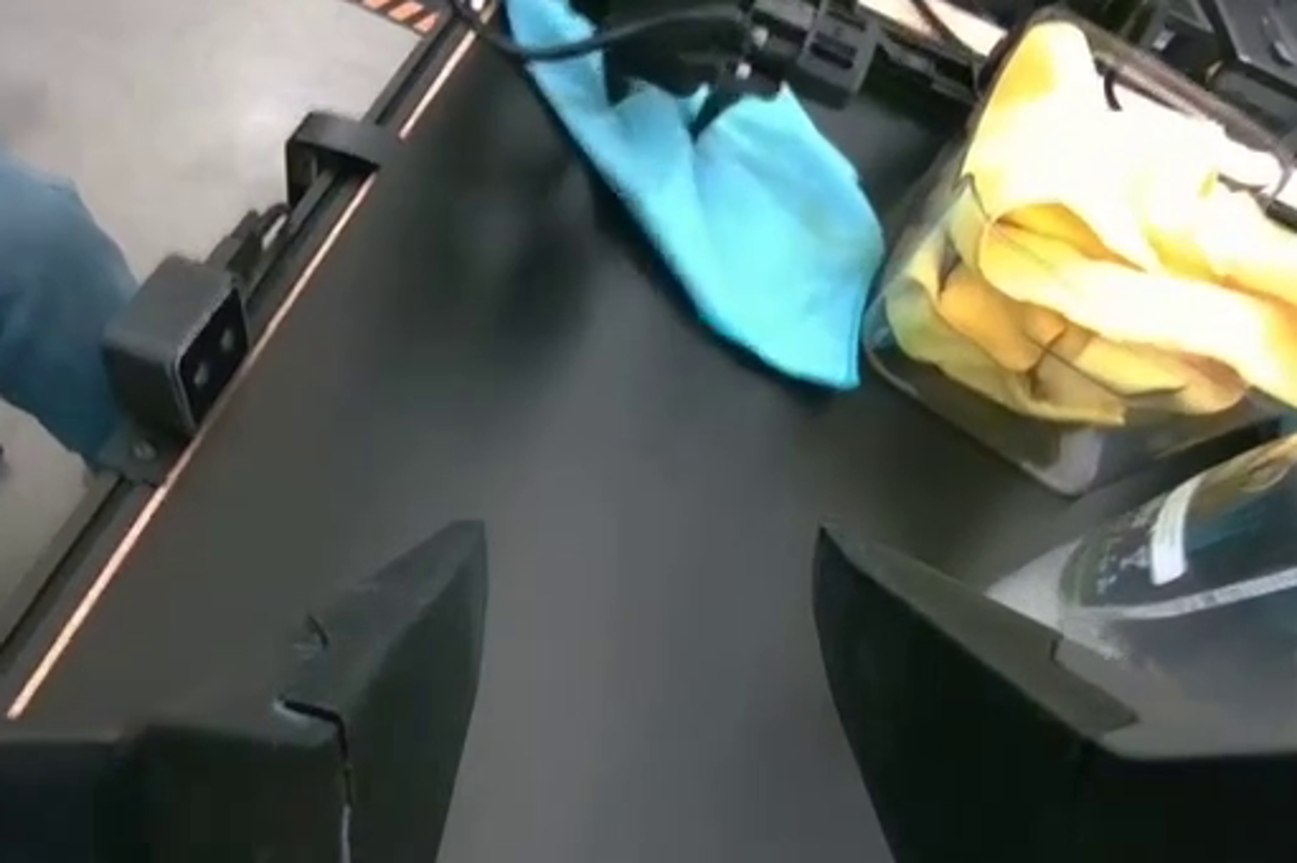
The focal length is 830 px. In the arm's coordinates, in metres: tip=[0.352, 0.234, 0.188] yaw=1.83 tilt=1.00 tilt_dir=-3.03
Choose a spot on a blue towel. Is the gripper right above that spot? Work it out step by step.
Blue towel: at (747, 204)
Going straight down, the gripper lands at: (476, 810)
Error right in the image ~ 0.122 m
Error up in the image ~ 0.303 m
Image right, in the arm's axes = (cos(yaw), sin(yaw)) = (cos(1.83), sin(1.83)) = (-0.256, 0.967)
Image up, in the arm's axes = (-sin(yaw), cos(yaw)) = (-0.967, -0.256)
Move = error right * image right + error up * image up = 0.122 * (-0.256, 0.967) + 0.303 * (-0.967, -0.256) = (-0.324, 0.040) m
Goal = tip + move = (0.352, 0.234) + (-0.324, 0.040) = (0.028, 0.274) m
Length of the move = sqrt((-0.324)**2 + 0.040**2) = 0.326 m
Lined up (within 0.02 m)? 0.326 >= 0.02, so no
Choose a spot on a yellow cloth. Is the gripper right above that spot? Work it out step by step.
Yellow cloth: at (1102, 293)
Going straight down, the gripper lands at: (476, 810)
Error right in the image ~ 0.241 m
Error up in the image ~ 0.197 m
Image right, in the arm's axes = (cos(yaw), sin(yaw)) = (cos(1.83), sin(1.83)) = (-0.256, 0.967)
Image up, in the arm's axes = (-sin(yaw), cos(yaw)) = (-0.967, -0.256)
Move = error right * image right + error up * image up = 0.241 * (-0.256, 0.967) + 0.197 * (-0.967, -0.256) = (-0.252, 0.183) m
Goal = tip + move = (0.352, 0.234) + (-0.252, 0.183) = (0.100, 0.417) m
Length of the move = sqrt((-0.252)**2 + 0.183**2) = 0.311 m
Lined up (within 0.02 m)? 0.311 >= 0.02, so no
